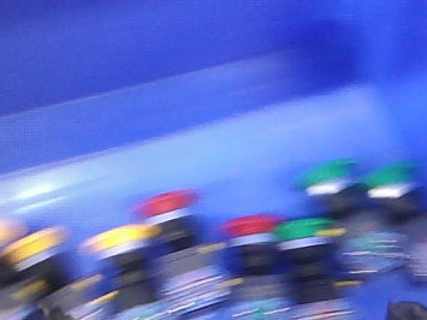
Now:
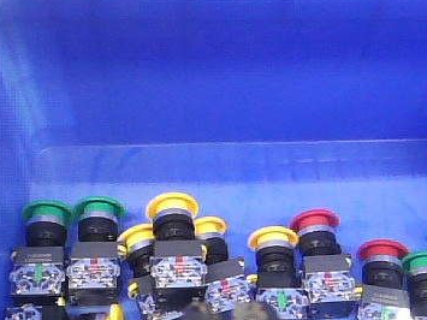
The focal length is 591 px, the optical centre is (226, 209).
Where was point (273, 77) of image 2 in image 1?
[71, 28]
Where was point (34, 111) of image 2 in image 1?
out of view
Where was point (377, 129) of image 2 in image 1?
[224, 54]
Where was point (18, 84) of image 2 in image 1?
out of view
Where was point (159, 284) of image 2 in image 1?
out of view
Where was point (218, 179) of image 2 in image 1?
[41, 164]
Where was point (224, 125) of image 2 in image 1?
[29, 92]
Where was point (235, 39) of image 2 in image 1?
out of view
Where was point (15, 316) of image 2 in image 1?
out of view
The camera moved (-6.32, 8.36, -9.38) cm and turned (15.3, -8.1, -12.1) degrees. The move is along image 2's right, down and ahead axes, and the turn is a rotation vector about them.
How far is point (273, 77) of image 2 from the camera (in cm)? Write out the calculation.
Same point in image 1: (71, 28)
Lens distortion: small
With the camera's turn undone = (71, 28) rotated by (-15.3, 8.1, 12.1) degrees = (185, 175)
Shift in y = 175 - 77 = 98 px
Pixels from centre = 175 - 209 = -34 px
Depth = (focal length · move down - pixels from centre · move ahead) / shift = (591 · 8.36 - (-34) · (-9.38)) / 98 = (4940.76 - 318.92) / 98 = 4621.84 / 98 = 47.2 cm
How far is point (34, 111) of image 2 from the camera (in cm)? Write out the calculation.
Same point in image 1: out of view, so can't triangulate
Depth ≈ 47.2 cm
